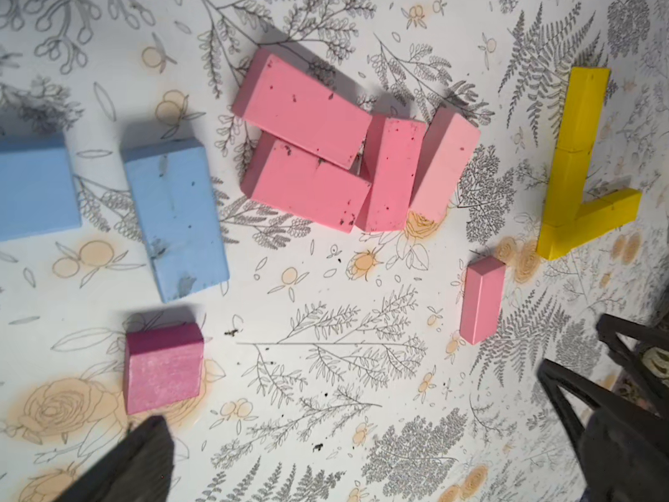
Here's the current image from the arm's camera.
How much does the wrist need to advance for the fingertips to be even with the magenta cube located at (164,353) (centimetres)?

7.1 cm

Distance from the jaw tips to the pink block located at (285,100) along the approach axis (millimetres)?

114 mm

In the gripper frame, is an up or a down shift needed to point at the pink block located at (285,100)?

Up

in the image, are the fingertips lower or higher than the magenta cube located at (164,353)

Lower

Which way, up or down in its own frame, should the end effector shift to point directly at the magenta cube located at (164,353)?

Down

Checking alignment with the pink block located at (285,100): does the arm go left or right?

Left

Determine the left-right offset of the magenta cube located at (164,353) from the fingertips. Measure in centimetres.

Left by 9.0 cm

